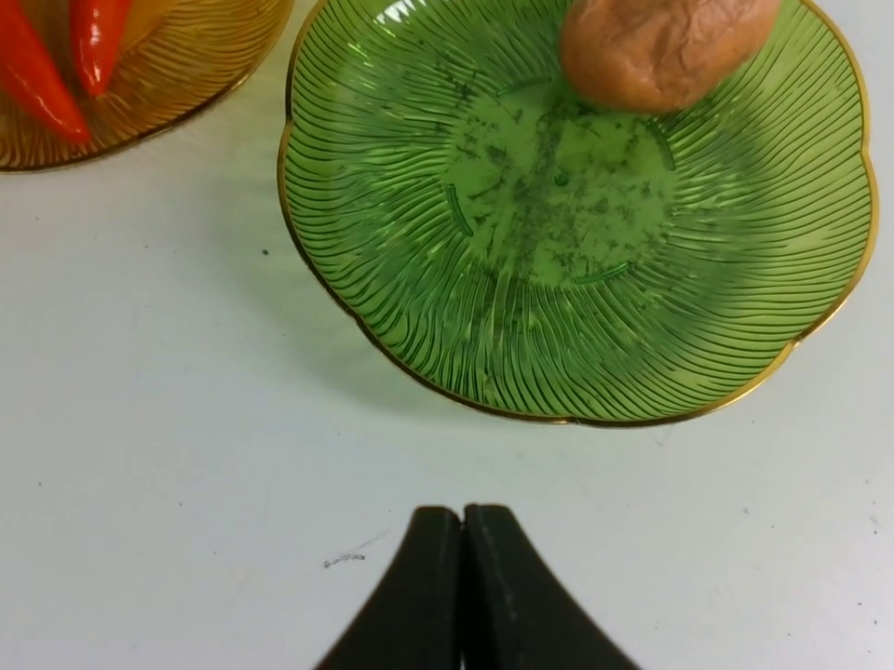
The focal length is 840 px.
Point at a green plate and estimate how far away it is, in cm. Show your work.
Pixel: (472, 306)
Edges: (283, 212), (878, 212)
Size in pixels = 878 − 283 = 595 px
True size ≈ 24.4 cm
Depth = focal length × true size ÷ size in pixels = 840 × 24.4 ÷ 595 = 34.4 cm
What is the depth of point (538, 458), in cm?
35.8
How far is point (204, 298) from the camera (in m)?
0.377
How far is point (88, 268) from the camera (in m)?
0.380
